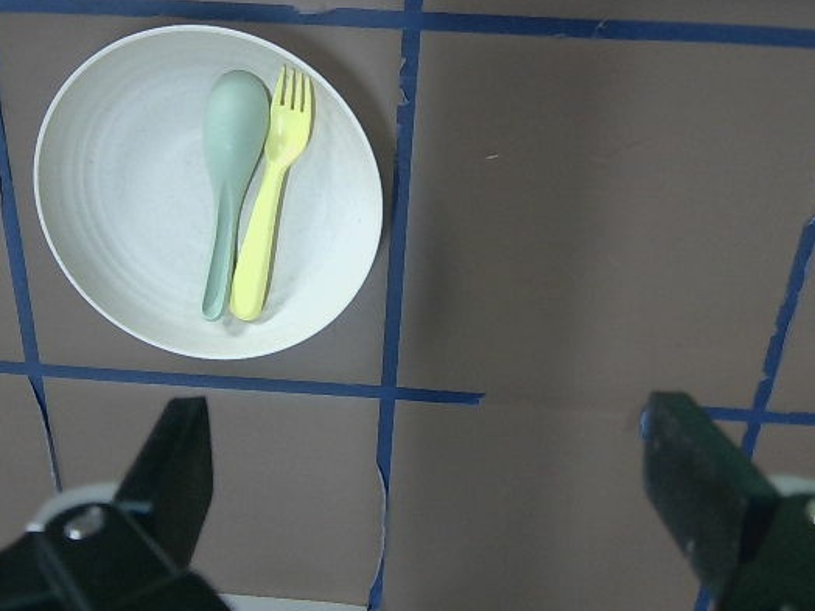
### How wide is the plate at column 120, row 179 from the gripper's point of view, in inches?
roughly 7.7in

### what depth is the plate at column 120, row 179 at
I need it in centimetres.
roughly 43.1cm

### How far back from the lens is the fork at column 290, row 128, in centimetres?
roughly 40.4cm

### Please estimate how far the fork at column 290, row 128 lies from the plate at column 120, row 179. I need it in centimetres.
roughly 11.0cm

